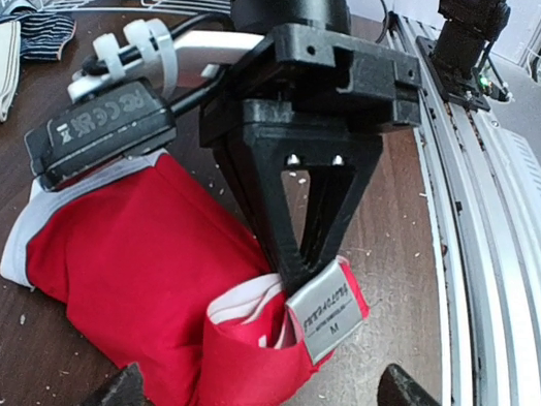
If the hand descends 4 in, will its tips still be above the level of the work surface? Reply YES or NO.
NO
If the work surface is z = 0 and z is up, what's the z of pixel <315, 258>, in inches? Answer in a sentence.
It's 1.5 in up.
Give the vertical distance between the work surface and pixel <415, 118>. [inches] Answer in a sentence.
It's 3.9 in up.
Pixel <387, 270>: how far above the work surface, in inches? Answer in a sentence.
It's 0.0 in up.
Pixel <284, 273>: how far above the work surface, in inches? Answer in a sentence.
Its height is 1.6 in.
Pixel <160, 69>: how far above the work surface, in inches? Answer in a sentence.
Its height is 4.2 in.
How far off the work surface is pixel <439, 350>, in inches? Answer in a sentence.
Its height is 0.0 in.
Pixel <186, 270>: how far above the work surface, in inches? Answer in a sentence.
It's 1.1 in up.
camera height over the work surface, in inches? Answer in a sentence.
The camera is at 6.5 in.
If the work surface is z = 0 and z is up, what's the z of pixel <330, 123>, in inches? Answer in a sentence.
Its height is 3.4 in.
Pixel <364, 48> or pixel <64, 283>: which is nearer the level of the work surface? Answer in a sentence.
Pixel <64, 283> is lower.
